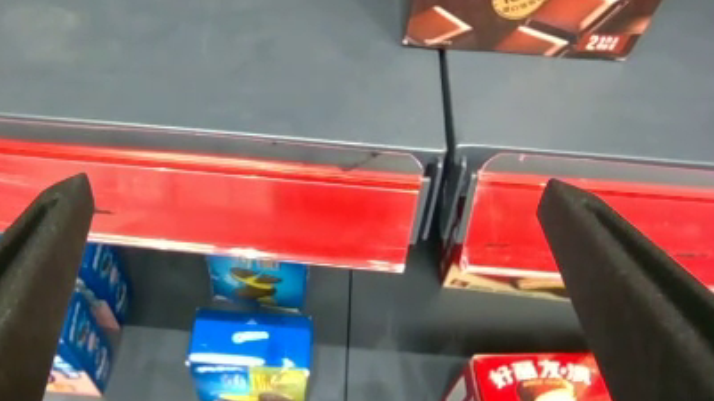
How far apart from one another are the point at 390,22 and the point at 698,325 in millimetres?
186

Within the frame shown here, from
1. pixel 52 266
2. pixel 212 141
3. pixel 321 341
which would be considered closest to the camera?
pixel 52 266

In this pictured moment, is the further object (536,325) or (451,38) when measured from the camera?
(536,325)

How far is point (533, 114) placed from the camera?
22.4 centimetres

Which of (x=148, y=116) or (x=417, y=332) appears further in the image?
(x=417, y=332)

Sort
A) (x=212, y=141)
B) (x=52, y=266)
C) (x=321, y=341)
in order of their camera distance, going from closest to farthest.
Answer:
(x=52, y=266)
(x=212, y=141)
(x=321, y=341)

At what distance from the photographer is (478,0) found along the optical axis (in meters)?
0.223

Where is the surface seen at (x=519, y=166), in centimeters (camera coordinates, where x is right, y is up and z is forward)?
(5.4, 1.1, 20.8)

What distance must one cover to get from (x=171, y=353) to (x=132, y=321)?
0.177ft

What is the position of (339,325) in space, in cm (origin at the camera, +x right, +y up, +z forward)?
(-2.0, -12.7, 59.3)

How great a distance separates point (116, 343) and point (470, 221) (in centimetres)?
44.4

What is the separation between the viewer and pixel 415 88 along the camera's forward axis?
0.227m

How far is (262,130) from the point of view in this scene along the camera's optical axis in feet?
0.682

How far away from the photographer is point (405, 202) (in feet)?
0.685

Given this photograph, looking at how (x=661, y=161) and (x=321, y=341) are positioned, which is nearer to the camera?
(x=661, y=161)

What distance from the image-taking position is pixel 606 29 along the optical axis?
0.232 m

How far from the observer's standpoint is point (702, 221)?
0.216 metres

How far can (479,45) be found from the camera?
0.239 meters

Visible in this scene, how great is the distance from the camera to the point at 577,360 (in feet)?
1.579

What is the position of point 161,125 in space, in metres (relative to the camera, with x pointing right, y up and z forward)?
(-0.071, 0.027, 0.205)

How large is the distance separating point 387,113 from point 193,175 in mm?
74

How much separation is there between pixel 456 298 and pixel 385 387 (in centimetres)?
12.3

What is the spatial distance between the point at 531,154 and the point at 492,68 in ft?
0.144
